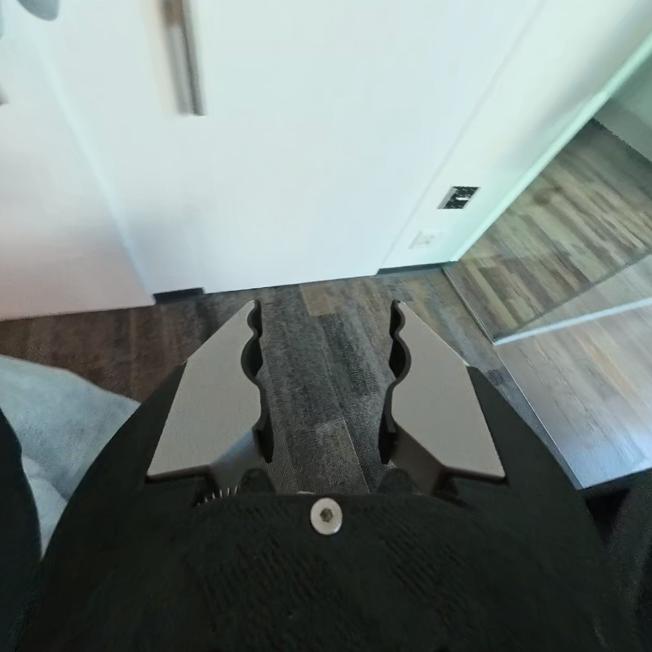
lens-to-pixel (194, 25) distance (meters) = 0.510
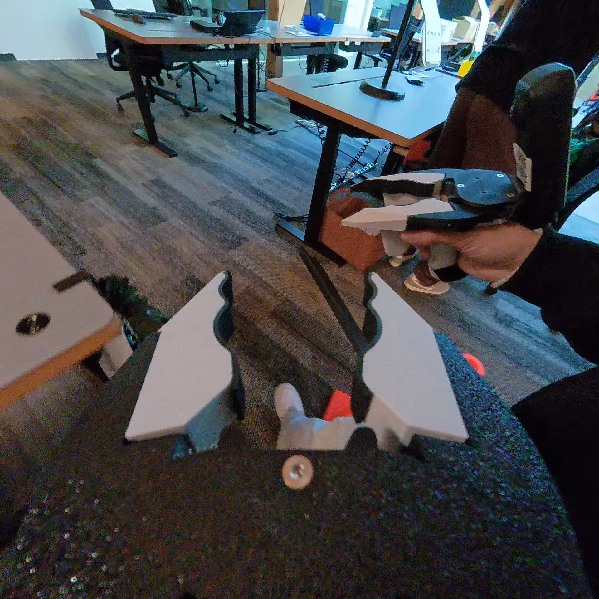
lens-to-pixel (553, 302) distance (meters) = 0.264
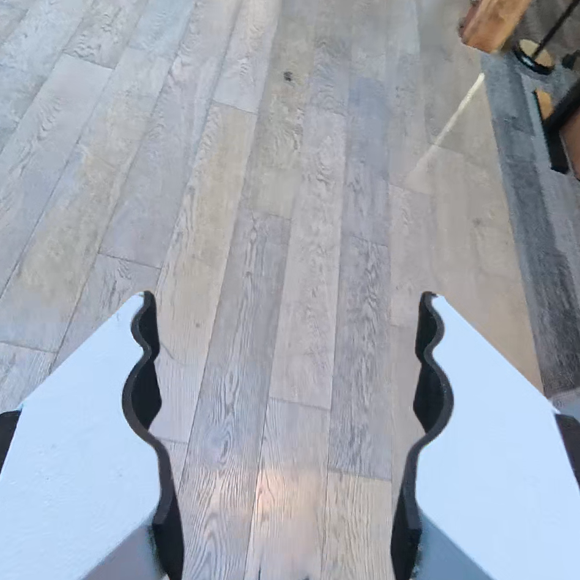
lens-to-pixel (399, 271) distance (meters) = 1.582
